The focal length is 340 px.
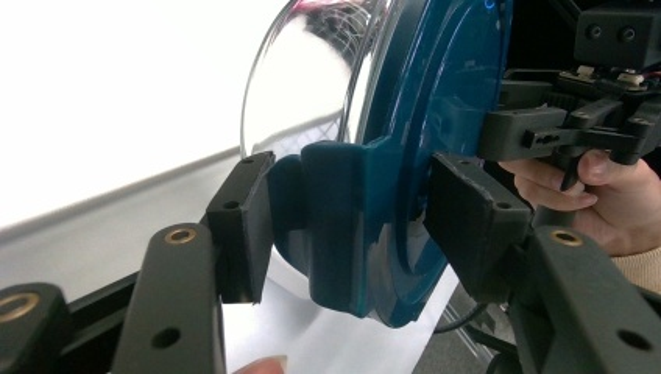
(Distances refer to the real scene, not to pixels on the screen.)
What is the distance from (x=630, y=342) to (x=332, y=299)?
73 millimetres

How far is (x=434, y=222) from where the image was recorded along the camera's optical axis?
11.1 cm

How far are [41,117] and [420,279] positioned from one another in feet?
1.297

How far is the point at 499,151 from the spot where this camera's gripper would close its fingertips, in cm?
9.2

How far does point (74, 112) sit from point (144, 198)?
0.396ft

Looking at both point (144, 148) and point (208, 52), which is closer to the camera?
point (144, 148)

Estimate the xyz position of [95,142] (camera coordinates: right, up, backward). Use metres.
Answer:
(-0.248, 0.047, -0.355)

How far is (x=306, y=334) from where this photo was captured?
0.393 metres

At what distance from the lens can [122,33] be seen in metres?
0.446

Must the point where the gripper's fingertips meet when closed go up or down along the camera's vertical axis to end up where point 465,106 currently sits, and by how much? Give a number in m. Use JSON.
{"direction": "up", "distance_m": 0.037}

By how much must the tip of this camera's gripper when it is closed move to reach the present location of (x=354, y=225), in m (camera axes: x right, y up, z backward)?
(-0.003, -0.009, 0.016)

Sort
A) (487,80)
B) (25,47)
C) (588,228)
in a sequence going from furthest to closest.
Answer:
(25,47) > (588,228) > (487,80)

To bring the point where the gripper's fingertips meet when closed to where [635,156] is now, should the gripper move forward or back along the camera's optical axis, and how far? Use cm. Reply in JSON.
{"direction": "forward", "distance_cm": 5.3}

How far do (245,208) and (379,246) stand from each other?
0.045 meters

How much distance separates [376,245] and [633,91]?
0.192m

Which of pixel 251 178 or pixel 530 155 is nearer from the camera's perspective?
pixel 251 178

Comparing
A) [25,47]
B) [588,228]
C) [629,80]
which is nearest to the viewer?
[629,80]

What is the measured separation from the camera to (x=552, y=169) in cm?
21.9

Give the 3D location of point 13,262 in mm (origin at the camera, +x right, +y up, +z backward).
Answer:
(-253, -60, -268)

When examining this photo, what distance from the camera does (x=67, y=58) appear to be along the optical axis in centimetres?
38.4

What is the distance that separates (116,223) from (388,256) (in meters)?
0.310

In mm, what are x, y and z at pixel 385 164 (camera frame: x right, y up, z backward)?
(15, 6, -95)

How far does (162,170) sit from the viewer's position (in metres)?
0.380

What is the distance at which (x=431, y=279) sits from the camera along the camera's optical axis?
164mm

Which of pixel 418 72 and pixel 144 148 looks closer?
pixel 418 72

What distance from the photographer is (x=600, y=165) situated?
7.47 inches

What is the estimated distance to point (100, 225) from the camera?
12.44 inches
